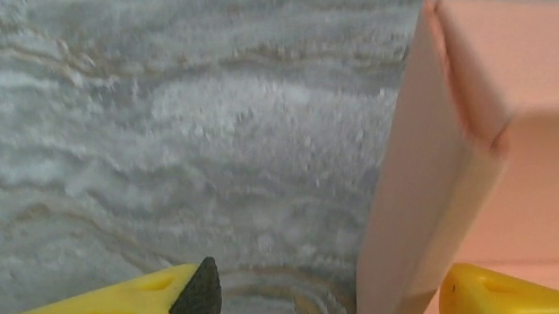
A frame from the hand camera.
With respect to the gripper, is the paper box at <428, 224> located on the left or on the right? right
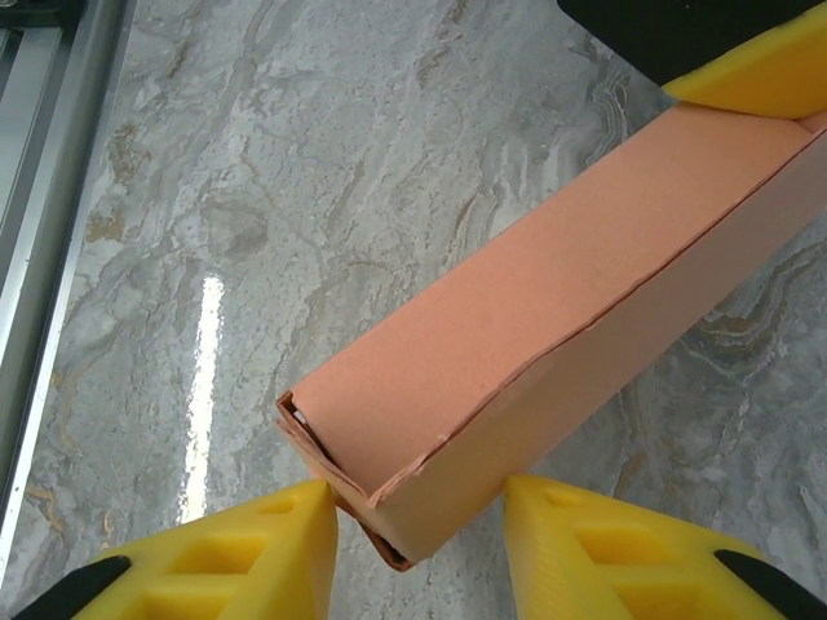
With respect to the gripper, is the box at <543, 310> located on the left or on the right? right
